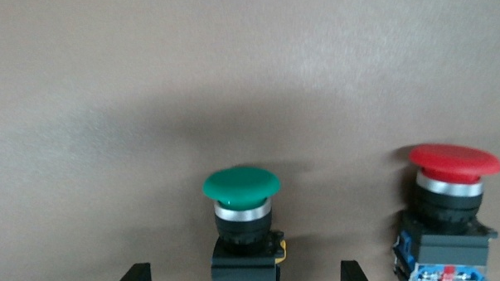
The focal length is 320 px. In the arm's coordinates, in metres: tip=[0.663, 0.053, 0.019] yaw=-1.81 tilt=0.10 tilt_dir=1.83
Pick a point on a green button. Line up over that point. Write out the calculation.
Green button: at (242, 188)
Where the gripper would land: (246, 267)
Error right in the picture ≈ 0.000 m
Error up in the picture ≈ 0.042 m
Picture right, in the arm's axes = (cos(yaw), sin(yaw)) = (cos(-1.81), sin(-1.81)) = (-0.237, -0.972)
Picture up, in the arm's axes = (-sin(yaw), cos(yaw)) = (0.972, -0.237)
Move = error right × picture right + error up × picture up = 0.000 × (-0.237, -0.972) + 0.042 × (0.972, -0.237) = (0.041, -0.010) m
Target = tip + move = (0.663, 0.053) + (0.041, -0.010) = (0.704, 0.043) m
Distance to move = √(0.041² + (-0.010)²) = 0.042 m
Lined up before moving (within 0.02 m)? 0.042 ≥ 0.02, so no
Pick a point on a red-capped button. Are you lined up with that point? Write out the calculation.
Red-capped button: at (449, 163)
Where the gripper would land: (246, 267)
Error right in the picture ≈ 0.095 m
Error up in the picture ≈ 0.055 m
Picture right, in the arm's axes = (cos(yaw), sin(yaw)) = (cos(-1.81), sin(-1.81)) = (-0.237, -0.972)
Picture up, in the arm's axes = (-sin(yaw), cos(yaw)) = (0.972, -0.237)
Move = error right × picture right + error up × picture up = 0.095 × (-0.237, -0.972) + 0.055 × (0.972, -0.237) = (0.031, -0.105) m
Target = tip + move = (0.663, 0.053) + (0.031, -0.105) = (0.694, -0.052) m
Distance to move = √(0.031² + (-0.105)²) = 0.109 m
Lined up (within 0.02 m)? 0.109 ≥ 0.02, so no
